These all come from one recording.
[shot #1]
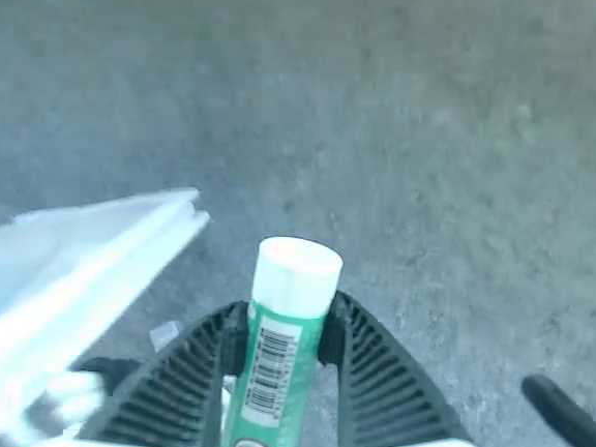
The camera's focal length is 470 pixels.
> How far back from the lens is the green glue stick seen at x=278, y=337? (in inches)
5
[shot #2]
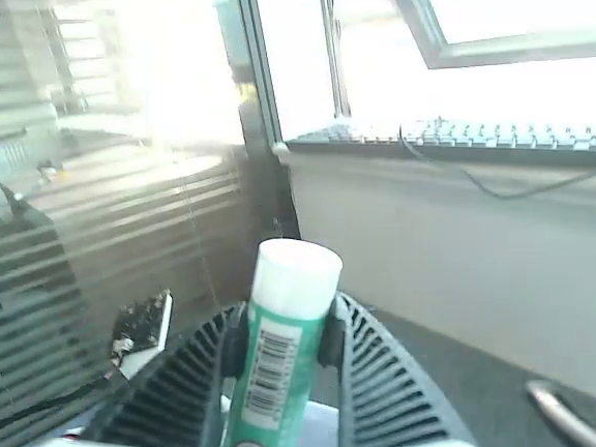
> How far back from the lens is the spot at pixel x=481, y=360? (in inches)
25
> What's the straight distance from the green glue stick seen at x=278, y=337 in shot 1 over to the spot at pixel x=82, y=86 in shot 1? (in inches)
12
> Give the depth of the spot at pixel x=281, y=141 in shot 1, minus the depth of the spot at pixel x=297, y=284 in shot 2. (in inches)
8
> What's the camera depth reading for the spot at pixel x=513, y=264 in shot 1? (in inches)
11
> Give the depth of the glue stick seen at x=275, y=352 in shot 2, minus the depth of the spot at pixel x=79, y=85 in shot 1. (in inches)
-9
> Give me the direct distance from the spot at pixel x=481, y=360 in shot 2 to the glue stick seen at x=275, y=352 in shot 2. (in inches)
23
